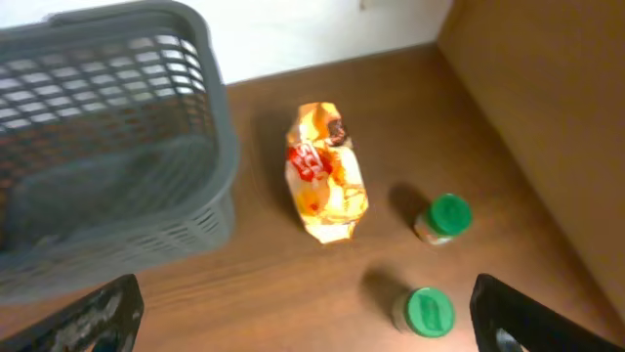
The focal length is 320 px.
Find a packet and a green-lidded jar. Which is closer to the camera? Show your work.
Packet: pixel (324, 179), depth: about 43.6 cm
Green-lidded jar: pixel (443, 221), depth: about 49.2 cm
Depths: 43.6 < 49.2
Answer: packet
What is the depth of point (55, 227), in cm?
51.7
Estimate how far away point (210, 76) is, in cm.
34.8
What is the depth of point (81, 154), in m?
0.55
